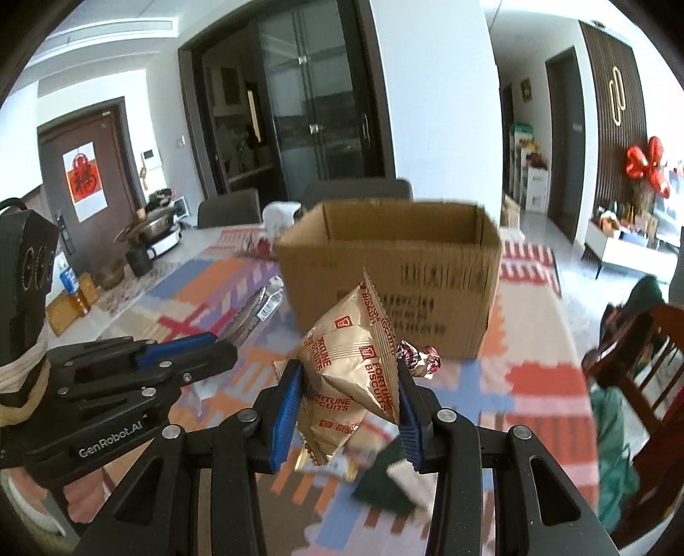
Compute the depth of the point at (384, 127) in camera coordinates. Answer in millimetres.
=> Approx. 1183 mm
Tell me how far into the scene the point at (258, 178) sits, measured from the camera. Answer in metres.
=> Approx. 2.435 m
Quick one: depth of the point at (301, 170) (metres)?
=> Approx. 1.616 m
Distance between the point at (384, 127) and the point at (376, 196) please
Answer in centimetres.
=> Approx. 73.8 cm
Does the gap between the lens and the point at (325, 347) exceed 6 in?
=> No
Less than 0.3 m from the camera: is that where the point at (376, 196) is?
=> No
